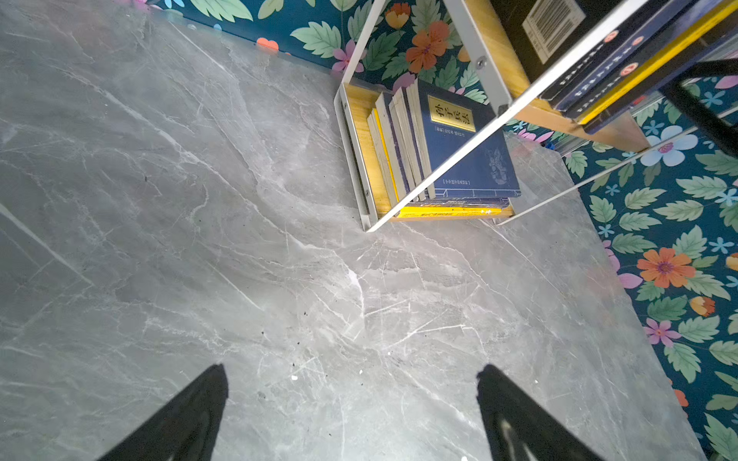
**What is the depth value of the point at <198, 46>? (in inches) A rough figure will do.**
13 inches

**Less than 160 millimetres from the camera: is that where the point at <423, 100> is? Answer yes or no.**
No

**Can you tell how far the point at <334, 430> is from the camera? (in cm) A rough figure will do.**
24 centimetres

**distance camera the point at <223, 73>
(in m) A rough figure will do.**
0.33 metres

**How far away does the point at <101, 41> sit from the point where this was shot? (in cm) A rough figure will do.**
27 centimetres

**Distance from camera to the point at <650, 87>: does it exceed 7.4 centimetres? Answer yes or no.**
Yes

